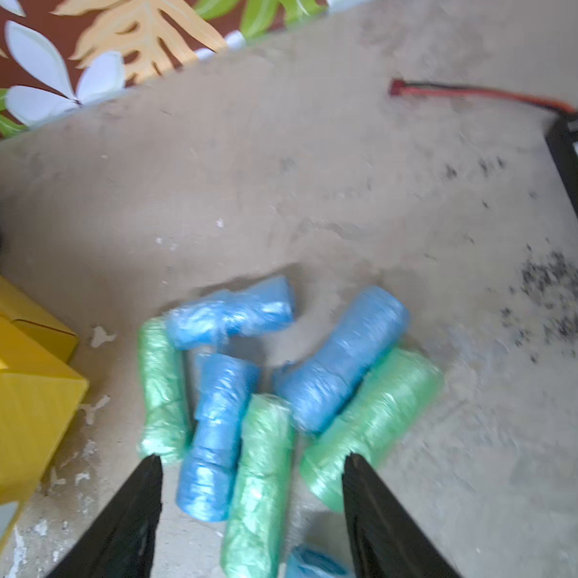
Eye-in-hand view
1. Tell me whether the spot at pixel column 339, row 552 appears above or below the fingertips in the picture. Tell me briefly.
In the picture, the spot at pixel column 339, row 552 is below the fingertips.
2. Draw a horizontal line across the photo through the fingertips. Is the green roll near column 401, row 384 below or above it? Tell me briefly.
In the photo, the green roll near column 401, row 384 is above the fingertips.
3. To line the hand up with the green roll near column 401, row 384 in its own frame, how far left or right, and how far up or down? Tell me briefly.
Go 92 mm to the right and 52 mm down.
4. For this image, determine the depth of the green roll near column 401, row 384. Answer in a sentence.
In camera coordinates, the green roll near column 401, row 384 has a depth of 201 mm.
